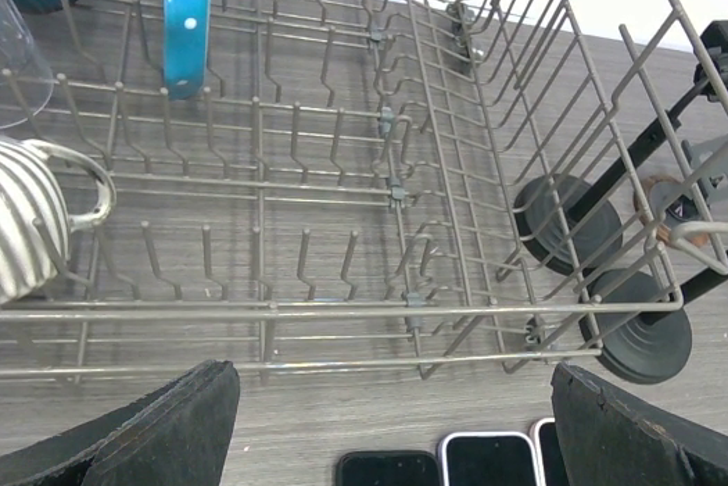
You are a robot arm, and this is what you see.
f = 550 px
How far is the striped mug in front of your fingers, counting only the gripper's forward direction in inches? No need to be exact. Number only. 5
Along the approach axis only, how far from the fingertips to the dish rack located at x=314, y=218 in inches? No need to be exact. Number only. 10
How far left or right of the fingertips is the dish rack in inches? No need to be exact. 3 to the left
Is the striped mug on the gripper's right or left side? left
